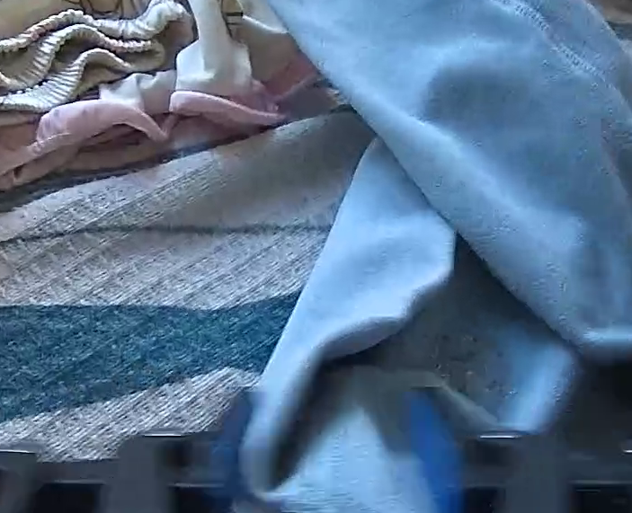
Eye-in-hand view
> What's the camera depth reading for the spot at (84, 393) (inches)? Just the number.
8.1
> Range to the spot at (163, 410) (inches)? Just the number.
8.3
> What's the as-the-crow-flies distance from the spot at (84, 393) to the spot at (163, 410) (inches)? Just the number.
1.0
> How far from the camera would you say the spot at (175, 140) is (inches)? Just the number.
10.3
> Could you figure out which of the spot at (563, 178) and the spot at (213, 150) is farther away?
spot at (213, 150)
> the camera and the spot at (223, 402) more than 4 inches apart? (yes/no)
Yes
